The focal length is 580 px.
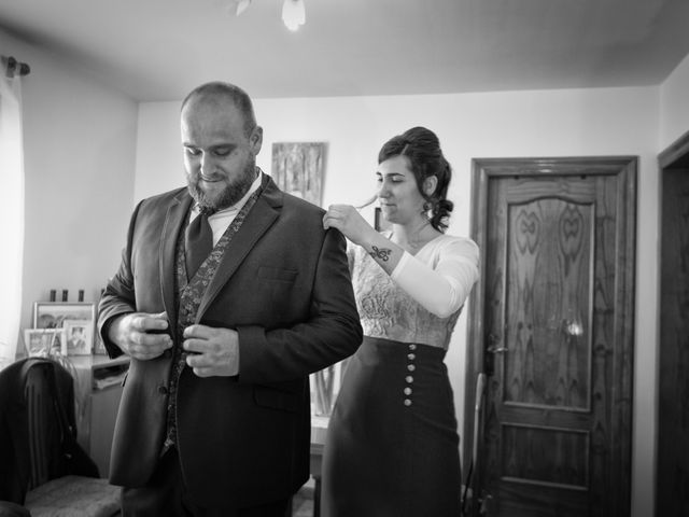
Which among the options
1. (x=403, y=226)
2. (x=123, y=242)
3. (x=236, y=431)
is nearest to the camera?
(x=236, y=431)

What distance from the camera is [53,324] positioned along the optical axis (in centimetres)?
364

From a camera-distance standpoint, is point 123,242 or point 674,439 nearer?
point 674,439

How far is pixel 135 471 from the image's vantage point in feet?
4.02

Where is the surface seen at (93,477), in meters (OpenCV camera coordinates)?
(-1.15, 1.00, 2.63)

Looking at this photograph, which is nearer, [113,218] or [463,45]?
[463,45]

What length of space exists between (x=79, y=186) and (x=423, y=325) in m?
3.12

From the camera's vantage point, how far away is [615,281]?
392 cm

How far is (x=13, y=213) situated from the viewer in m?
3.24

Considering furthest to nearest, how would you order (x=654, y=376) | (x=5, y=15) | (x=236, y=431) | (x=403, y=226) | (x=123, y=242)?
(x=123, y=242), (x=654, y=376), (x=5, y=15), (x=403, y=226), (x=236, y=431)

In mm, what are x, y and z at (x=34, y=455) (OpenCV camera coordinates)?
(-1337, 849, 2494)

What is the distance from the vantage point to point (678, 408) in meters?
3.56

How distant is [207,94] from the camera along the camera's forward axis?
50.3 inches

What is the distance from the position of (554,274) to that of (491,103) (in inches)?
50.5

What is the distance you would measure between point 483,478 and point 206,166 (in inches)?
136

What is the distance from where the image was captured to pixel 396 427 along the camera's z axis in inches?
65.2

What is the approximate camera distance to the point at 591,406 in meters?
3.96

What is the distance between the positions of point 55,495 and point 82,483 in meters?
0.14

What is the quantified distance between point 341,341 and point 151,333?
0.40 m

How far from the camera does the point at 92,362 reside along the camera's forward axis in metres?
3.44

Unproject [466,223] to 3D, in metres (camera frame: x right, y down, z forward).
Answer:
(0.87, -0.25, 4.13)

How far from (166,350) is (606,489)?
12.0 feet
